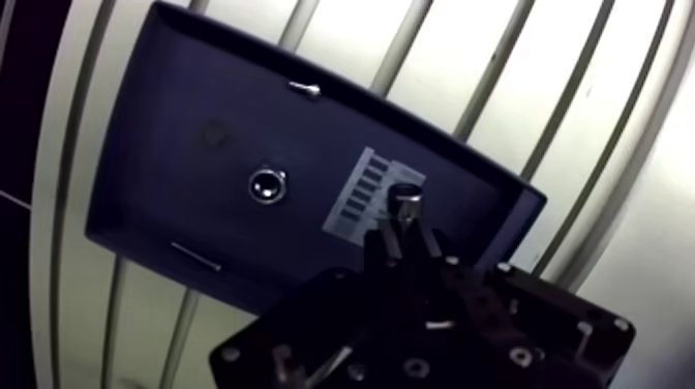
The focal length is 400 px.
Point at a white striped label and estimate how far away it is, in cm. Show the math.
Pixel: (357, 191)
Opposite edges: (352, 242), (396, 160)
Apparent span = sqrt((396 - 352)^2 + (242 - 160)^2) = 93 px
Real span: about 5.0 cm
Depth = focal length * real span / apparent span = 400 * 5.0 / 93 = 21.5 cm
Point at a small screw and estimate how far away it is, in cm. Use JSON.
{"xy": [303, 89], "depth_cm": 18.0}
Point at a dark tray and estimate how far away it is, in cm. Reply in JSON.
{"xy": [176, 135], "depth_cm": 18.8}
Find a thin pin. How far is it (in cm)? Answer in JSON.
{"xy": [195, 256], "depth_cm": 21.0}
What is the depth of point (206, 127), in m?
0.188
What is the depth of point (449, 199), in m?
0.207
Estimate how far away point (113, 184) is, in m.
0.187
